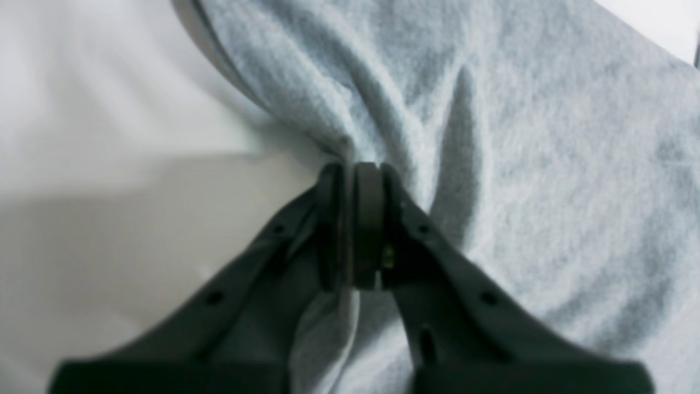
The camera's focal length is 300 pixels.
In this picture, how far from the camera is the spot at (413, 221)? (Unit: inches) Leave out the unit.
3.5
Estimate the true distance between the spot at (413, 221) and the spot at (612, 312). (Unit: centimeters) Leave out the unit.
15.1
